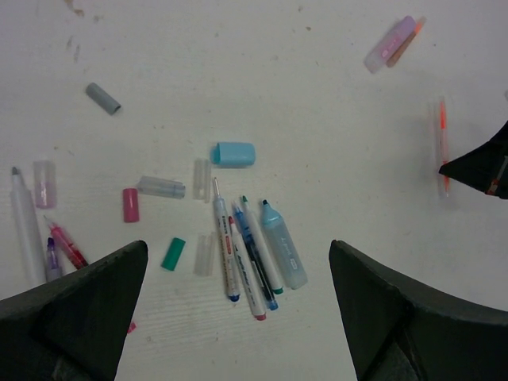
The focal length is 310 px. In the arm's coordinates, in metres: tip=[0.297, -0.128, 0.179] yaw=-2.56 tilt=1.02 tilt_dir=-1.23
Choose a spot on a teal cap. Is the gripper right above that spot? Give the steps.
Teal cap: at (177, 245)
Going straight down, the gripper lands at: (184, 239)
Offset right in the image ≈ -0.007 m
Offset up in the image ≈ -0.006 m
Image right, in the arm's axes = (cos(yaw), sin(yaw)) = (cos(-2.56), sin(-2.56)) = (-0.836, -0.549)
Image up, in the arm's axes = (-sin(yaw), cos(yaw)) = (0.549, -0.836)
Move = offset right × image right + offset up × image up = -0.007 × (-0.836, -0.549) + (-0.006) × (0.549, -0.836) = (0.003, 0.009) m
Goal = tip + move = (0.297, -0.128) + (0.003, 0.009) = (0.300, -0.119) m
Distance to move = √(0.003² + 0.009²) = 0.009 m
Lined up (within 0.02 m)? 0.009 < 0.02, so yes
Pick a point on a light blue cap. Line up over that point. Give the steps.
Light blue cap: at (228, 154)
Going straight down, the gripper lands at: (184, 239)
Offset right in the image ≈ 0.038 m
Offset up in the image ≈ 0.085 m
Image right, in the arm's axes = (cos(yaw), sin(yaw)) = (cos(-2.56), sin(-2.56)) = (-0.836, -0.549)
Image up, in the arm's axes = (-sin(yaw), cos(yaw)) = (0.549, -0.836)
Move = offset right × image right + offset up × image up = 0.038 × (-0.836, -0.549) + 0.085 × (0.549, -0.836) = (0.015, -0.092) m
Goal = tip + move = (0.297, -0.128) + (0.015, -0.092) = (0.312, -0.220) m
Distance to move = √(0.015² + (-0.092)²) = 0.093 m
Lined up before moving (within 0.02 m)? 0.093 ≥ 0.02, so no
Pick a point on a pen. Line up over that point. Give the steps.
Pen: at (219, 204)
Going straight down, the gripper lands at: (184, 239)
Offset right in the image ≈ 0.033 m
Offset up in the image ≈ 0.035 m
Image right, in the arm's axes = (cos(yaw), sin(yaw)) = (cos(-2.56), sin(-2.56)) = (-0.836, -0.549)
Image up, in the arm's axes = (-sin(yaw), cos(yaw)) = (0.549, -0.836)
Move = offset right × image right + offset up × image up = 0.033 × (-0.836, -0.549) + 0.035 × (0.549, -0.836) = (-0.008, -0.047) m
Goal = tip + move = (0.297, -0.128) + (-0.008, -0.047) = (0.289, -0.175) m
Distance to move = √((-0.008)² + (-0.047)²) = 0.048 m
Lined up before moving (within 0.02 m)? 0.048 ≥ 0.02, so no
